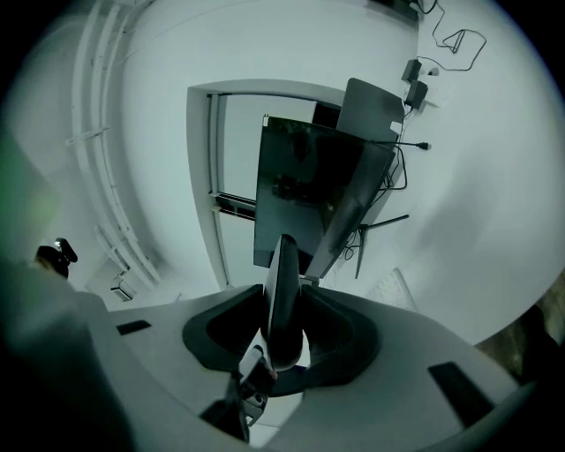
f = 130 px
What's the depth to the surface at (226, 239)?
121.2 cm

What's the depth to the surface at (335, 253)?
51.4 cm

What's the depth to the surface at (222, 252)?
135.5 cm

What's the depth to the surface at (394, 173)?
38.8 cm

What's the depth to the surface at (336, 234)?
45.3 cm

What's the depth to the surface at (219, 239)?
124.8 cm

